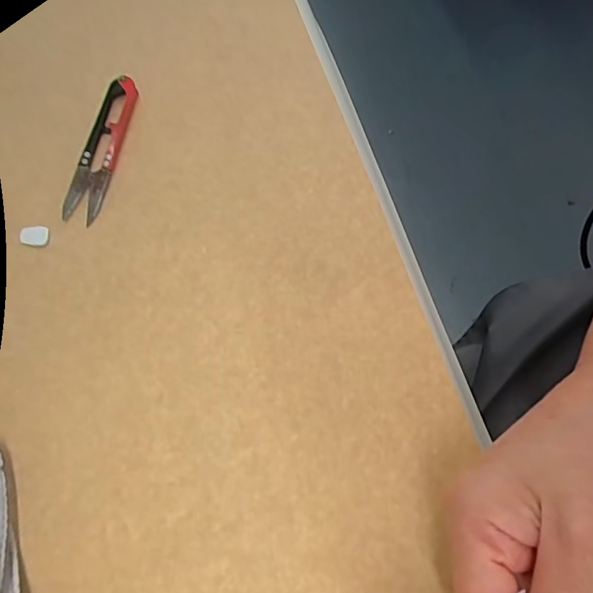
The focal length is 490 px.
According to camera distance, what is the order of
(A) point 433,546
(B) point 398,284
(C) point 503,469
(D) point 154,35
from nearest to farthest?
(C) point 503,469 → (A) point 433,546 → (B) point 398,284 → (D) point 154,35

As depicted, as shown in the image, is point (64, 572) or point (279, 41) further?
point (279, 41)

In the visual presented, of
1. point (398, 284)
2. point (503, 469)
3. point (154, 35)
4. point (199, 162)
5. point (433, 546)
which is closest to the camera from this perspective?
point (503, 469)

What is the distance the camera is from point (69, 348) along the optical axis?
0.282m

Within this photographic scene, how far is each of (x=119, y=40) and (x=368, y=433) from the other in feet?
1.053

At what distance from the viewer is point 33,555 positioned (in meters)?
0.248

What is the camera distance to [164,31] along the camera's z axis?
35.9 centimetres

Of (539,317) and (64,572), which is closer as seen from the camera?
(64,572)

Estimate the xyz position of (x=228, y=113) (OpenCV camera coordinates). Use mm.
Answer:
(-45, -121, 328)

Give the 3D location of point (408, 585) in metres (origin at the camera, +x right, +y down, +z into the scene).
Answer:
(0.054, 0.138, 0.237)

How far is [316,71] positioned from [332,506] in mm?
277

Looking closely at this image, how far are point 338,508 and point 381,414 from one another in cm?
5.2

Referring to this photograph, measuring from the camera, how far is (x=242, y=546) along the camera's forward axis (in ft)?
0.809

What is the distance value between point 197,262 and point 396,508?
17.5 centimetres

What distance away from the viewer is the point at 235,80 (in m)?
0.339

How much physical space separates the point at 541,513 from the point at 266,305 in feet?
0.548

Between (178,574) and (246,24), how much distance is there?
35.2cm

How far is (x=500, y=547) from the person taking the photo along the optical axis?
18.2 centimetres

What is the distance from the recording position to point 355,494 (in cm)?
25.2

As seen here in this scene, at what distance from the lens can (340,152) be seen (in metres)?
0.313

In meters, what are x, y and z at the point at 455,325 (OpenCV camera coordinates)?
(0.370, 0.068, 1.153)

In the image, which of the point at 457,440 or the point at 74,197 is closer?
the point at 457,440

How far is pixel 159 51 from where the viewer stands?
1.158 feet
